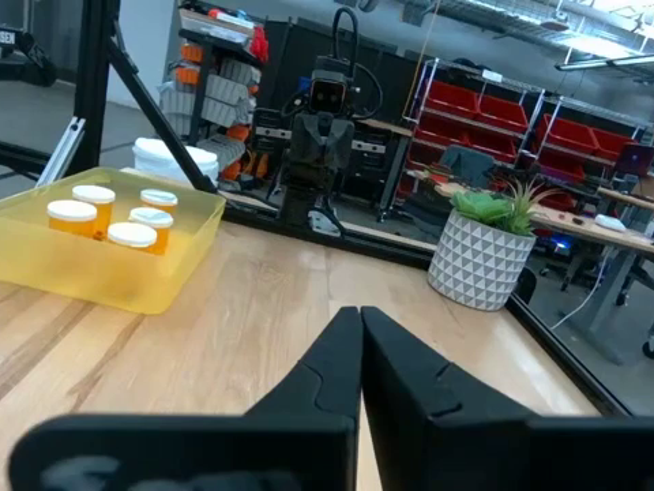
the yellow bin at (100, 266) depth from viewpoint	40 cm.
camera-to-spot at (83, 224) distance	44 cm.
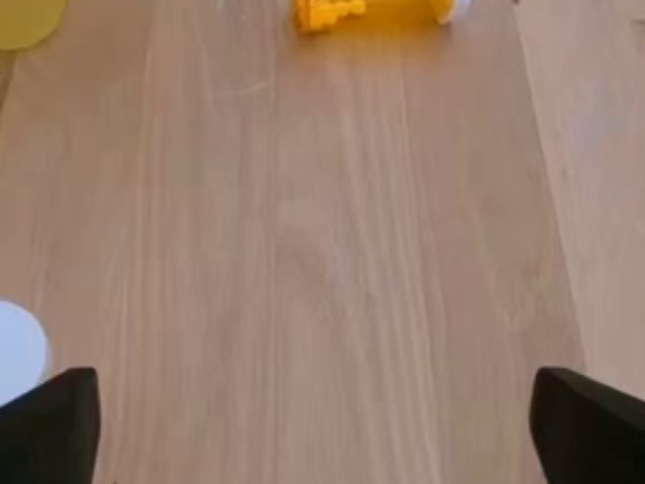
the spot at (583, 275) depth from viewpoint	24 cm.
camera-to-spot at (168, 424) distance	20 cm.
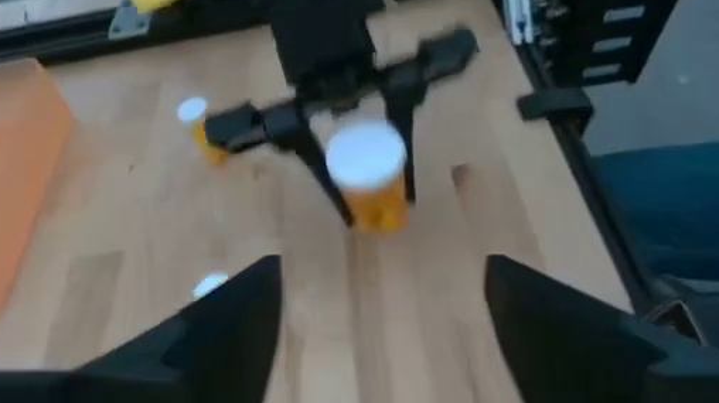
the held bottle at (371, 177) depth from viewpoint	25 cm.
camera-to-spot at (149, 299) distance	35 cm.
